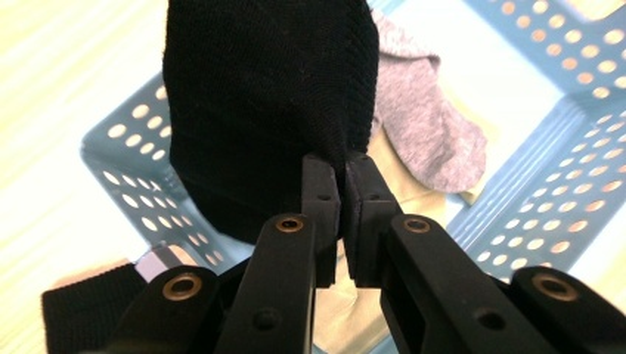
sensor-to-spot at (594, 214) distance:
16 centimetres
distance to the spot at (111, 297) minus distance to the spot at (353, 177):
11 centimetres
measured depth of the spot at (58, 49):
24 centimetres
